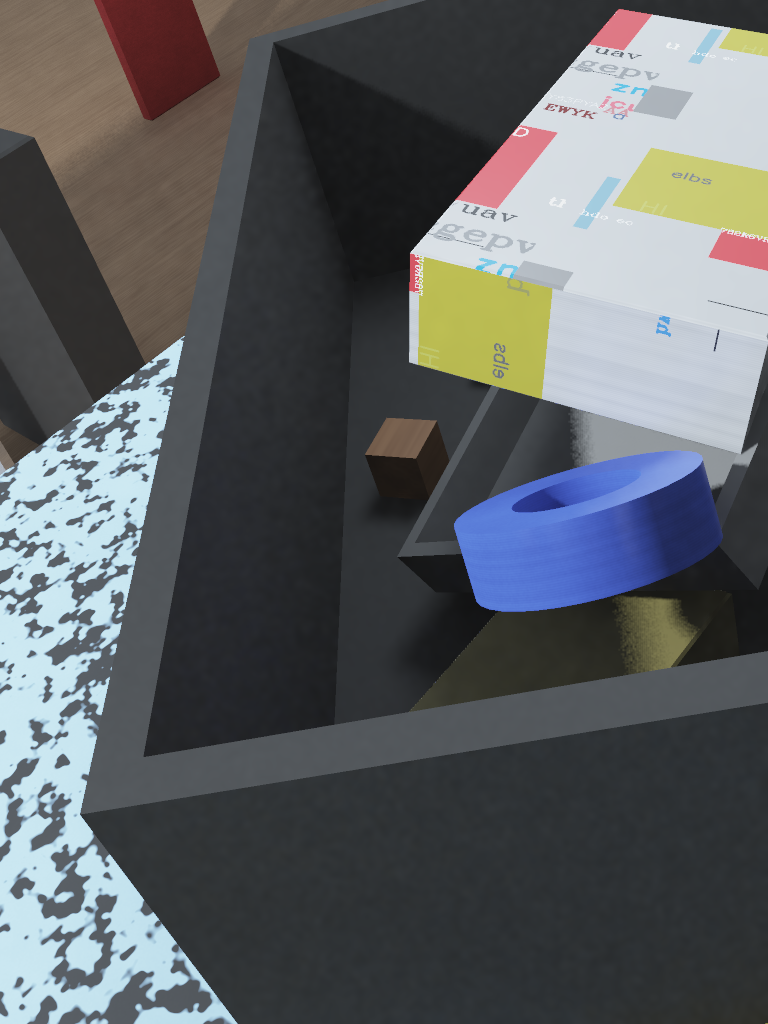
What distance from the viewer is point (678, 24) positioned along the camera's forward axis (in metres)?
0.425

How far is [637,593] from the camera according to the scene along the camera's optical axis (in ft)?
1.168

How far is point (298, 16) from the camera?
10.188ft

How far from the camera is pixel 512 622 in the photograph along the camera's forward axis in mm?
361

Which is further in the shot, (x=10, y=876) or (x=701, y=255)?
(x=10, y=876)

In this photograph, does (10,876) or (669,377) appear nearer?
(669,377)

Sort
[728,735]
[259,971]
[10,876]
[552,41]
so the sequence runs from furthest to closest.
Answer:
[552,41]
[10,876]
[259,971]
[728,735]

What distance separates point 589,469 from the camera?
32.3 cm

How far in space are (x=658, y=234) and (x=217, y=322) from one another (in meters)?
0.125

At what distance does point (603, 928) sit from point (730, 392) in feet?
0.427

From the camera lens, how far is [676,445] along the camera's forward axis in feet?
1.203

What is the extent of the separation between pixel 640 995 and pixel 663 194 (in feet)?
0.673

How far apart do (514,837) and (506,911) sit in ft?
0.090

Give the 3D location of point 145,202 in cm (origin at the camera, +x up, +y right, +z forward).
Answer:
(63.1, -48.6, 255.7)

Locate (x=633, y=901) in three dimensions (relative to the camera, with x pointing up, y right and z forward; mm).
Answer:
(-81, 52, 260)

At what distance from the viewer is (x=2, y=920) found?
0.381 m

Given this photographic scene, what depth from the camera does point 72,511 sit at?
1.720 feet
